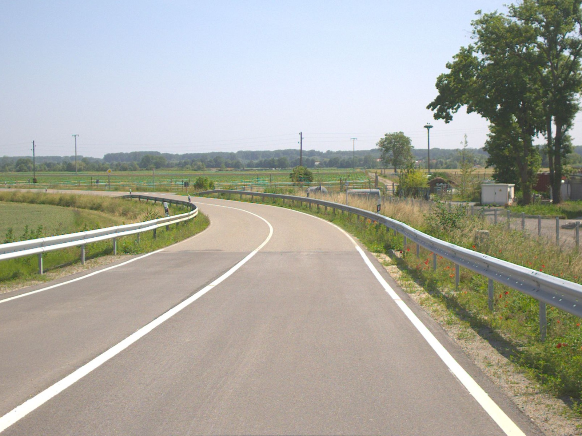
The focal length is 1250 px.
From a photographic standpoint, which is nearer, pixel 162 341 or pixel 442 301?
pixel 162 341

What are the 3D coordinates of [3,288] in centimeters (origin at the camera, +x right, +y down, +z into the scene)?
(-514, 125, 2221)

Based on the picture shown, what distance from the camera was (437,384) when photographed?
1058 cm

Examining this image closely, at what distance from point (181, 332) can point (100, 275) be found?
11781 mm

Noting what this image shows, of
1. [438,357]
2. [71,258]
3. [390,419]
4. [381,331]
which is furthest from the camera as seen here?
[71,258]

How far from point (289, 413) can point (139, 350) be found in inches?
151

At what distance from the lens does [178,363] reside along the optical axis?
11.5 metres

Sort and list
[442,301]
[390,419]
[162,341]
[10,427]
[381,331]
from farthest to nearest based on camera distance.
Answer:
[442,301], [381,331], [162,341], [390,419], [10,427]

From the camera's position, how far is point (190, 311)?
16.7 meters

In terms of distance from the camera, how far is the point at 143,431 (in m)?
8.08

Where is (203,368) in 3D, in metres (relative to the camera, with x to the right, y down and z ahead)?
(-0.79, 1.34, 11.16)

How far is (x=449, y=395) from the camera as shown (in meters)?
9.92

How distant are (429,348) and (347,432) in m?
4.87

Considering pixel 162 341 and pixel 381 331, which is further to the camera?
pixel 381 331

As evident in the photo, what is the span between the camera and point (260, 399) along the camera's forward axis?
957 centimetres

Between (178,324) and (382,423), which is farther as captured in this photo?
(178,324)

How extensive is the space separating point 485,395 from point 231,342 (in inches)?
153

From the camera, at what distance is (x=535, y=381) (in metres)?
10.8

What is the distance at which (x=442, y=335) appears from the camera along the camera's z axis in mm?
14372

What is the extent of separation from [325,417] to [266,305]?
29.5 feet

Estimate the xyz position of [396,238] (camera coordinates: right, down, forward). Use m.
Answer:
(2.99, 0.57, 35.26)

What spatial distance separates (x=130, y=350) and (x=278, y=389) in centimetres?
274

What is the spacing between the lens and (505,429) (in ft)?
27.8
